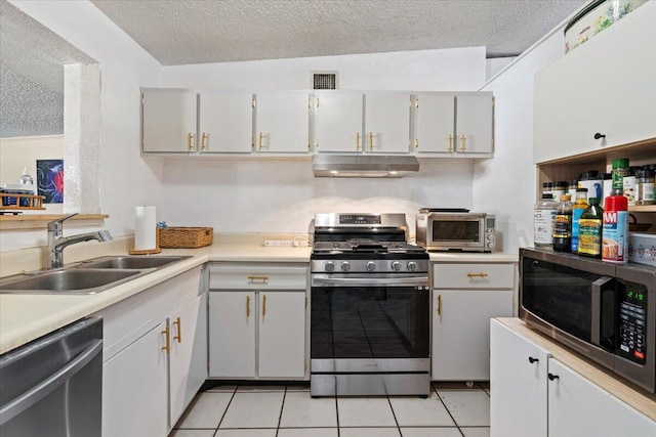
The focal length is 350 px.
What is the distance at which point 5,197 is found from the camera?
1544 millimetres

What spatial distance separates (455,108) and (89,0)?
8.00 ft

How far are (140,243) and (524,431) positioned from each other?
7.50ft

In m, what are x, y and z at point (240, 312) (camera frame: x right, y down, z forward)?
(-0.57, 0.61, 2.26)

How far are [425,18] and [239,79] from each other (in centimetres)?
152

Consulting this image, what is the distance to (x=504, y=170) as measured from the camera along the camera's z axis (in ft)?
8.14

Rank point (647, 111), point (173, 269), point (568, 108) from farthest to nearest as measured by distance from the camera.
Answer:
1. point (173, 269)
2. point (568, 108)
3. point (647, 111)

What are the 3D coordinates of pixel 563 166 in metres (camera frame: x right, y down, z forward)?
(1.12, -0.25, 1.66)

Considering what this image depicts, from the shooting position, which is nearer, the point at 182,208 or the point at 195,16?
the point at 195,16

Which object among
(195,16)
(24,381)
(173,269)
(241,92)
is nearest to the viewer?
(24,381)

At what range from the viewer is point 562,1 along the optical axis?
7.17 ft

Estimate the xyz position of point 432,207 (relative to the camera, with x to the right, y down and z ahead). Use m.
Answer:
(0.89, -0.10, 2.97)

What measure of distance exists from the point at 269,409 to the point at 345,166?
5.42 feet

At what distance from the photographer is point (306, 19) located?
90.8 inches

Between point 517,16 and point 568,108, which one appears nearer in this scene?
point 568,108

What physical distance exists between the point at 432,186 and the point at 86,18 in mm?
2616

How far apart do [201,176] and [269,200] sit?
1.98 ft

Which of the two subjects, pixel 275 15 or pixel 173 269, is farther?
pixel 275 15

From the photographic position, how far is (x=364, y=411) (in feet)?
6.77

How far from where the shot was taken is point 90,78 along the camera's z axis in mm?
2088

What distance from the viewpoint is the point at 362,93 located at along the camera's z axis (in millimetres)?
2578

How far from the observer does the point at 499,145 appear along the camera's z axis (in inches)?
100

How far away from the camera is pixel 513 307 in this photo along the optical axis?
2285mm
